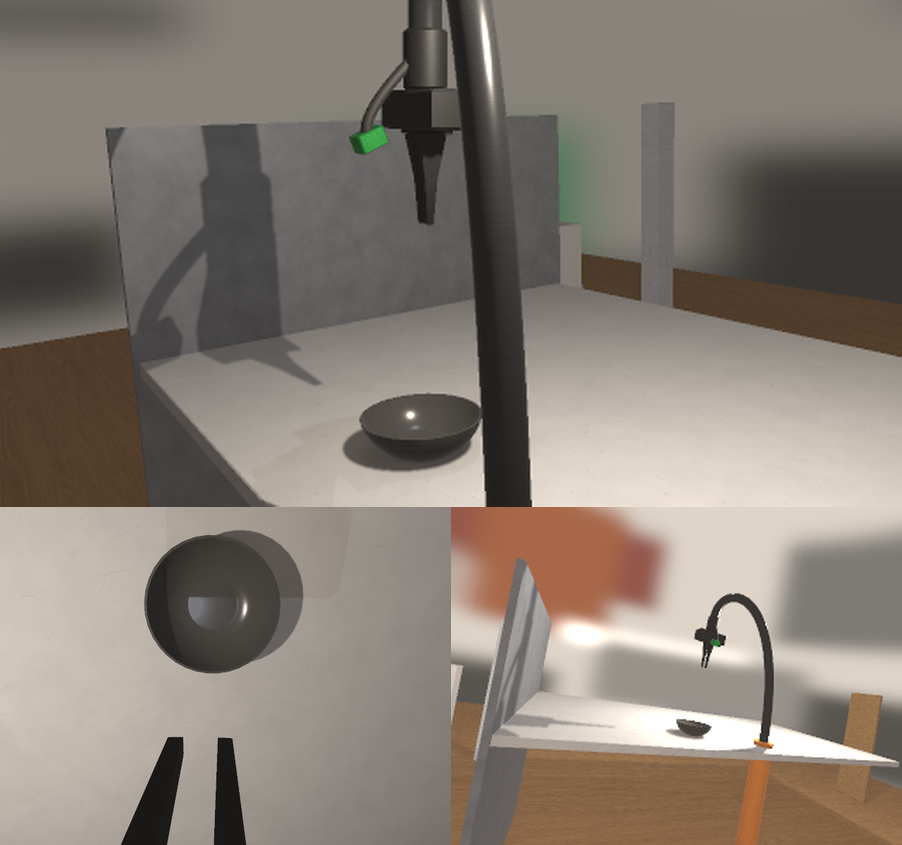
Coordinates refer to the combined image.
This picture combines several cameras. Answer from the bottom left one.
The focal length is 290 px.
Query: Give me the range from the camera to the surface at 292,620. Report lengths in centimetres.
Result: 41.1 cm.
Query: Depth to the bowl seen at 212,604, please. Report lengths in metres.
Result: 0.393 m.
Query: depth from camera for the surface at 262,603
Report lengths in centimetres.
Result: 37.7 cm.
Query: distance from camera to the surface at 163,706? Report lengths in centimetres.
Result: 44.9 cm.
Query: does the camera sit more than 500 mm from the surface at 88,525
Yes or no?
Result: No.
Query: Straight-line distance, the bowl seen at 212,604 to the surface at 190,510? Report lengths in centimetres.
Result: 11.6 cm.
